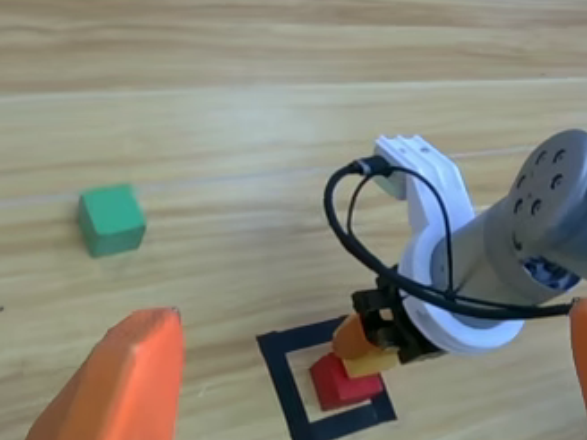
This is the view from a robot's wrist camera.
From where the picture was taken, the teal-green cube seen at (111, 220) is about 54.4 centimetres away.
Measured across, the teal-green cube seen at (111, 220) comes to 4.6 centimetres.
